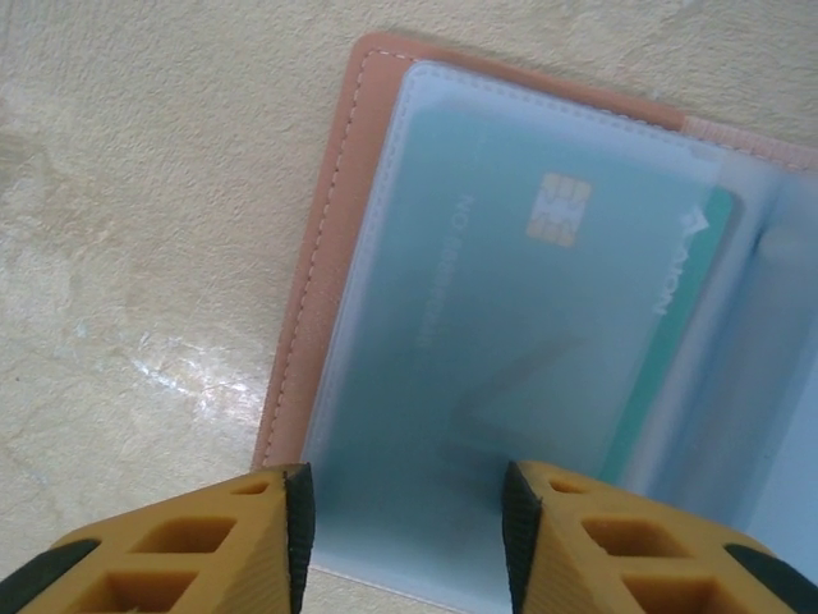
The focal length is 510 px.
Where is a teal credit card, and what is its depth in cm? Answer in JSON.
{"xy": [534, 256], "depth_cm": 8.3}
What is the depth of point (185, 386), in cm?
10.8
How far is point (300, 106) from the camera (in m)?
0.096
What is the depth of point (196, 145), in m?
0.100
